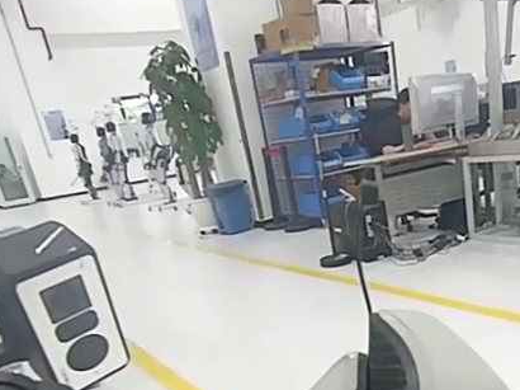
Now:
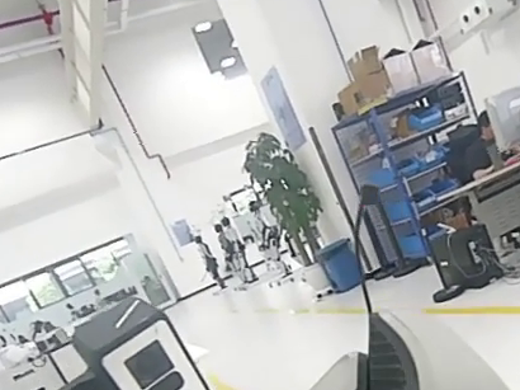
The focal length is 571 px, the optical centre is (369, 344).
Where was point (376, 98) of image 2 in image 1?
[301, 42]
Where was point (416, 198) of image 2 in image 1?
[323, 157]
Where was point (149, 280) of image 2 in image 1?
[4, 168]
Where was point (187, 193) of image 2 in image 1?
[68, 82]
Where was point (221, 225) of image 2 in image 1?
[104, 129]
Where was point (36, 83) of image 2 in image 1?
out of view
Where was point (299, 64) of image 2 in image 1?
out of view
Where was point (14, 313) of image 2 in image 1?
out of view
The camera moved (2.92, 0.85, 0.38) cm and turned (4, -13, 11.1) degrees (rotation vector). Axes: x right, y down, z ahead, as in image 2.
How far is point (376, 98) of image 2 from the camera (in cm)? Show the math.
Match in image 1: (301, 42)
Lens distortion: small
Corrected for the turn = (301, 42) rotated by (-4, 13, -11.1) degrees = (380, 100)
Parallax in x = 380 - 376 = 4 px, too small to triangulate
Depth by eye ~ 487.3 cm
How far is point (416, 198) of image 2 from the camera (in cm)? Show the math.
Match in image 1: (323, 157)
Lens distortion: small
Corrected for the turn = (323, 157) rotated by (-4, 13, -11.1) degrees = (421, 200)
Parallax in x = 421 - 416 = 5 px, too small to triangulate
Depth by eye ~ 505.5 cm
